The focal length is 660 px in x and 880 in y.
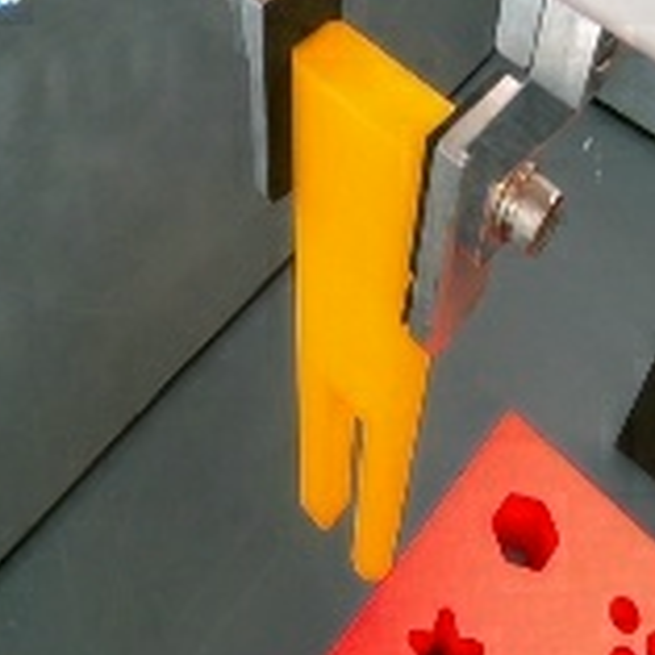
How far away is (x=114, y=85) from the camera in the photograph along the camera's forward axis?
1.430 ft

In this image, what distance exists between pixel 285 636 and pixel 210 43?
31.1 centimetres

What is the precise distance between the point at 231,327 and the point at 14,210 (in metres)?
0.159

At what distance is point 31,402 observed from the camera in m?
0.407

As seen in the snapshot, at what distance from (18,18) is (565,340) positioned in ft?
1.308

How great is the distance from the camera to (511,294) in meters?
0.499

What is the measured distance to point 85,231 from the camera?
42.6 centimetres

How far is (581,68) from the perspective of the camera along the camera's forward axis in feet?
0.316

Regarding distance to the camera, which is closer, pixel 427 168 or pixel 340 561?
pixel 427 168

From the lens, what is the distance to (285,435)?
444 mm

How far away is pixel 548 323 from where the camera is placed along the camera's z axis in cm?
48.5

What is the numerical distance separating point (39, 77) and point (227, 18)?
0.140 m

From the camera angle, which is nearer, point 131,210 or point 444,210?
point 444,210

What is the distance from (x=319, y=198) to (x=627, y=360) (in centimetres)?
38.4

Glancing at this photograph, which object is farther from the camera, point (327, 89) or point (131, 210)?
point (131, 210)

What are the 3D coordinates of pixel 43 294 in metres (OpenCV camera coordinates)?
(-0.180, -0.016, 0.412)

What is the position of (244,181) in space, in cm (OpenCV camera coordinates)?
(-6.2, -8.2, 49.2)

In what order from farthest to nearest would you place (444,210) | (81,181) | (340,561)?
(81,181) > (340,561) > (444,210)

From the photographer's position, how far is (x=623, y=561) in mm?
343

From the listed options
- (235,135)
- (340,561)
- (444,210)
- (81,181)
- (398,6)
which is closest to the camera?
(444,210)

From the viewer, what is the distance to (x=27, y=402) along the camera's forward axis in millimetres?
406

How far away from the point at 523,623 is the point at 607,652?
4.1 cm

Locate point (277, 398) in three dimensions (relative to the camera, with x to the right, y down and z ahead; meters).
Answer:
(-0.035, 0.037, 0.458)
